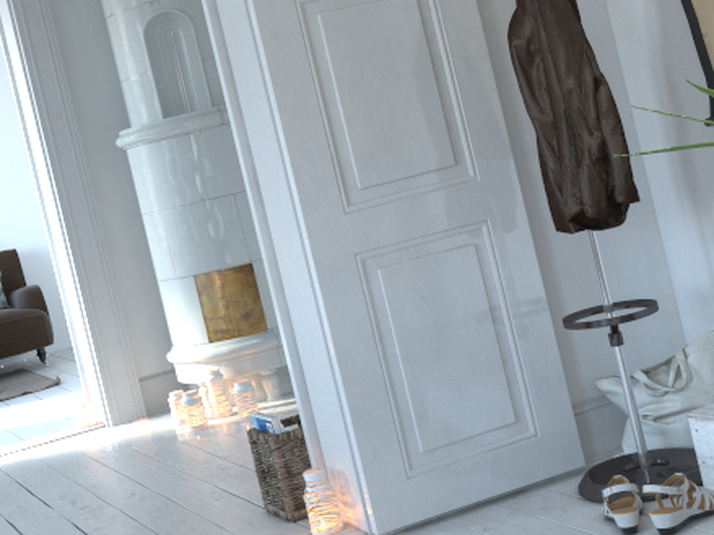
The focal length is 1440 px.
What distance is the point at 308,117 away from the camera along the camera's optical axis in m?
3.89

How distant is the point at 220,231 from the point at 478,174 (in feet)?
8.22

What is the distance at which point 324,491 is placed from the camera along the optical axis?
4099 mm

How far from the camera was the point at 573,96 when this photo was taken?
3772mm

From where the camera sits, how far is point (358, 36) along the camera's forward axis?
13.0ft

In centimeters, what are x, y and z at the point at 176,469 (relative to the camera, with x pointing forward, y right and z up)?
(551, -69, -77)

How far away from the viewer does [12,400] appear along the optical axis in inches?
335

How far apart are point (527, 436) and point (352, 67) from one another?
45.2 inches

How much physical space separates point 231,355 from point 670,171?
2668 mm

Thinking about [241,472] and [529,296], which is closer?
[529,296]

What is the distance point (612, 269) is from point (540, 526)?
0.90 m

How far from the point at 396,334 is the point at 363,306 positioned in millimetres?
123

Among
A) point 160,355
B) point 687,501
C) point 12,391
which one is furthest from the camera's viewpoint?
point 12,391

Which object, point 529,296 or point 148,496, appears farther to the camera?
point 148,496

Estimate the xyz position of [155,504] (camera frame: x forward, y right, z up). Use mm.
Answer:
(4988, -696, -817)

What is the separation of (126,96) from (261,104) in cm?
275

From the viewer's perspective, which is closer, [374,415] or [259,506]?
[374,415]

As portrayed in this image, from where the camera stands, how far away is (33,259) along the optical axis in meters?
10.6

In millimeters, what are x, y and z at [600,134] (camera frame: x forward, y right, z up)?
(3766, 621, 344)

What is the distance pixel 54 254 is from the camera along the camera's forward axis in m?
6.99

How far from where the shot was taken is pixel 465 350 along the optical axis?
4081mm

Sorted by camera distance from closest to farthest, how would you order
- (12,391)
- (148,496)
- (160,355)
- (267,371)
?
(148,496) → (267,371) → (160,355) → (12,391)

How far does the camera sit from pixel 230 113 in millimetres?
4197
